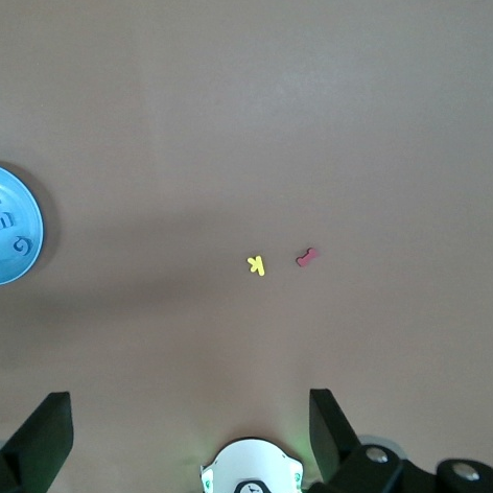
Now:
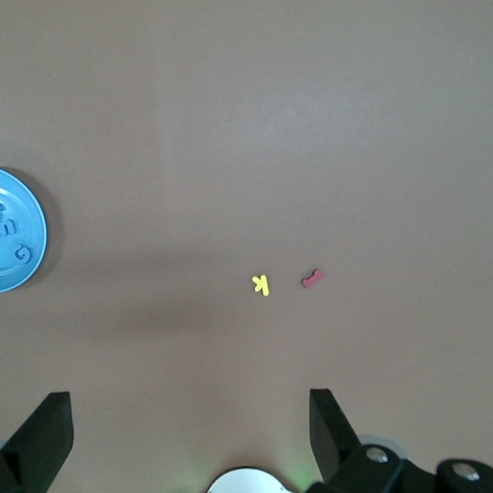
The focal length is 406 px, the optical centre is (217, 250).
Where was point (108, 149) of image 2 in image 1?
[97, 138]
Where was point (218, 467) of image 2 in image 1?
[223, 438]
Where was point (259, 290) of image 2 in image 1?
[255, 271]
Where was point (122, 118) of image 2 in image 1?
[110, 106]
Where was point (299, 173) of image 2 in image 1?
[290, 154]
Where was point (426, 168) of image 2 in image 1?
[418, 142]
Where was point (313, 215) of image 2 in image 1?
[306, 195]
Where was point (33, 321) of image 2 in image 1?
[37, 309]
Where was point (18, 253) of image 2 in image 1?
[16, 245]
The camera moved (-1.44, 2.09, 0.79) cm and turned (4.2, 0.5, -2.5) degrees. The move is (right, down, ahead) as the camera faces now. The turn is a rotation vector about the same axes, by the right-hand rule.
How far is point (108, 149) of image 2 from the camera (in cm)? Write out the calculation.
Same point in image 1: (97, 138)
Lens distortion: small
Without the rotation = (97, 138) rotated by (-4.2, -0.5, 2.5) degrees = (100, 164)
Disparity in y = 164 - 149 = 15 px
Pixels from centre = 164 - 250 = -86 px
Depth = (focal length * move down - pixels from centre * move ahead) / disparity = (406 * 2.09 - (-86) * 0.79) / 15 = (848.54 - (-67.94)) / 15 = 916.48 / 15 = 61.1 cm
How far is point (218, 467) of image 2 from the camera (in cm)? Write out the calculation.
Same point in image 1: (223, 438)
Lens distortion: small
Without the rotation = (223, 438) rotated by (-4.2, -0.5, 2.5) degrees = (210, 475)
Disparity in x = 210 - 218 = -8 px, too small to triangulate
Depth ≈ 70.9 cm
